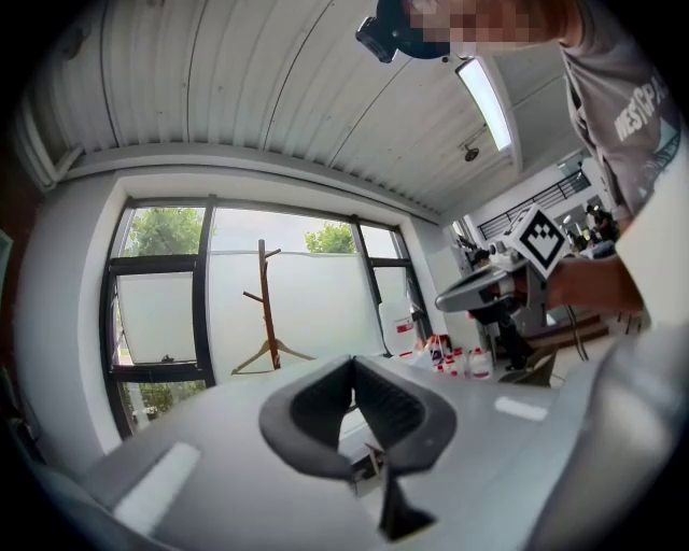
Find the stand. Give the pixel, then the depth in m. (x=267, y=301), 0.69 m
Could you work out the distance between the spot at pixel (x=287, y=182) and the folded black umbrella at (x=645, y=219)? This image doesn't seem to have a folded black umbrella in it.
